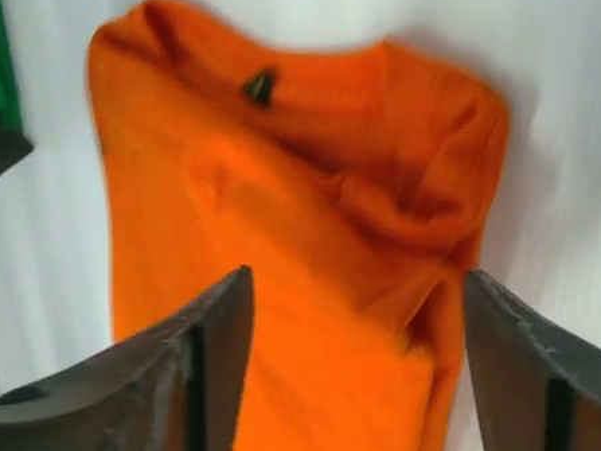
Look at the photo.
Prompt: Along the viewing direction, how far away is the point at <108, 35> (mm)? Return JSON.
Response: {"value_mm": 304}

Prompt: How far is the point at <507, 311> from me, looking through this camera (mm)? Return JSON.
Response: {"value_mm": 108}

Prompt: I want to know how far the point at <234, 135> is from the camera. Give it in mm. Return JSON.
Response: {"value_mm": 235}

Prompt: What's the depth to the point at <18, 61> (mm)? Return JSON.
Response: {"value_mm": 445}

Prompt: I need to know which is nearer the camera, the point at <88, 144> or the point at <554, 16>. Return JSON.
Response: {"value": "point at <554, 16>"}

